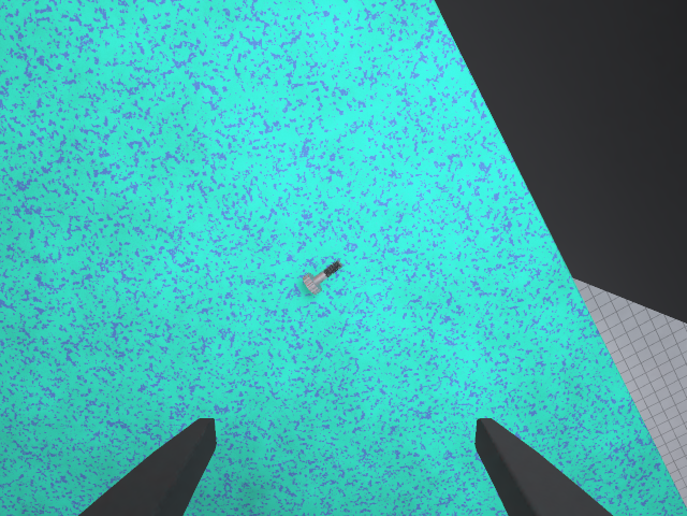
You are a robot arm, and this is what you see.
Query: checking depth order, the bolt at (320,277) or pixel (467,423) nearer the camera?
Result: The bolt at (320,277)
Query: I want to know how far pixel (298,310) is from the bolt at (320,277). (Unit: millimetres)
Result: 41mm
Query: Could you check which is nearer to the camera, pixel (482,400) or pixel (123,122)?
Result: Pixel (123,122)
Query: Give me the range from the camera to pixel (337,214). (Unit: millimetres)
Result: 291mm
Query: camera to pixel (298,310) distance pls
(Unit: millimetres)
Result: 308mm
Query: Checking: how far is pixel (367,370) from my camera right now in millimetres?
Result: 322mm
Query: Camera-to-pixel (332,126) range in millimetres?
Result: 276mm
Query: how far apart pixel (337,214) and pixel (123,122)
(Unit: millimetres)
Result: 182mm
